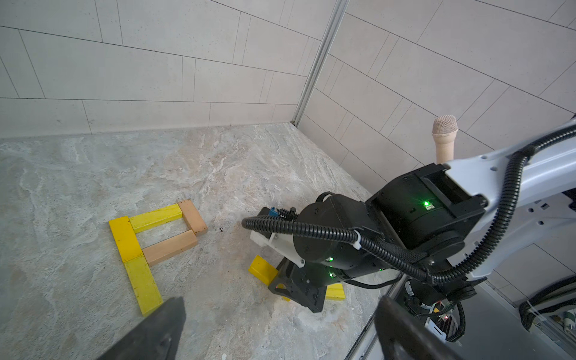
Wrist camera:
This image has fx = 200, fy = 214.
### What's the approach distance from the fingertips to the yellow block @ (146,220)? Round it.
Roughly 25 centimetres

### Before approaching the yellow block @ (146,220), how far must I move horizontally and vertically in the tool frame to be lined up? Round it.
Left by 25 centimetres, down by 13 centimetres

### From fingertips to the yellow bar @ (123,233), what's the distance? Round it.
Roughly 37 centimetres

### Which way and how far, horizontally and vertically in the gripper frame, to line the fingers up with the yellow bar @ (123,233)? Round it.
Left by 27 centimetres, down by 13 centimetres

